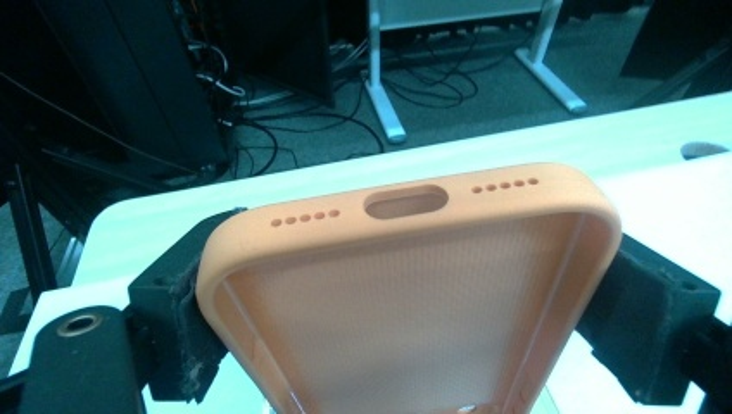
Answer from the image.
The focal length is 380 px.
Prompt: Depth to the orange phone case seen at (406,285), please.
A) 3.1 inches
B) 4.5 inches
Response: A

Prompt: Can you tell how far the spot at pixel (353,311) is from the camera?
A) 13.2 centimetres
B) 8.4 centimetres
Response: B

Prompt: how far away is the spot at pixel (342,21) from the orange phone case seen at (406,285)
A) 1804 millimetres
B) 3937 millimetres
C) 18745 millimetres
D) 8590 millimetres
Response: A

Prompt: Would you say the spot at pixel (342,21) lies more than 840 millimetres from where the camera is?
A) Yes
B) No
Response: A

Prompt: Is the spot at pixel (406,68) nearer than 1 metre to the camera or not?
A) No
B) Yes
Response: A

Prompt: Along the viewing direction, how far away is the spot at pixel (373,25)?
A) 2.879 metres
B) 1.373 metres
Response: B

